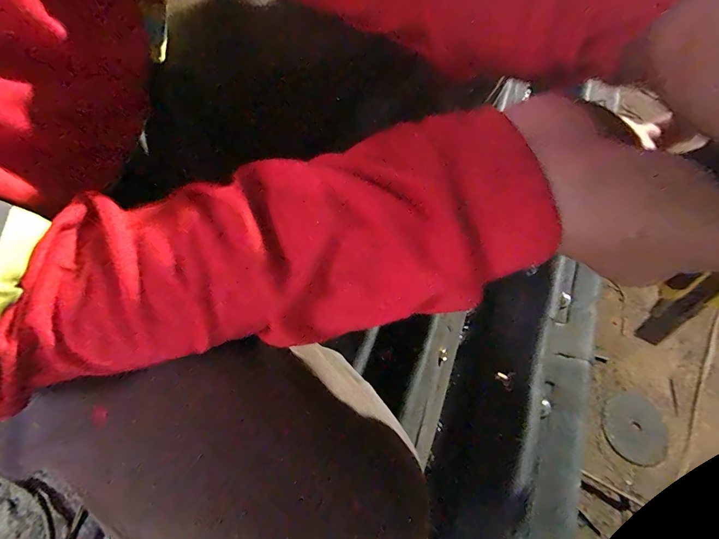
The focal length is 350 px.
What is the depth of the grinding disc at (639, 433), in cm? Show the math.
Opposite edges: (635, 393), (635, 465)
Physical size ≈ 11.3 cm
Size in pixels = 465 − 393 = 72 px
Depth = focal length × physical size ÷ size in pixels = 350 × 11.3 ÷ 72 = 54.9 cm
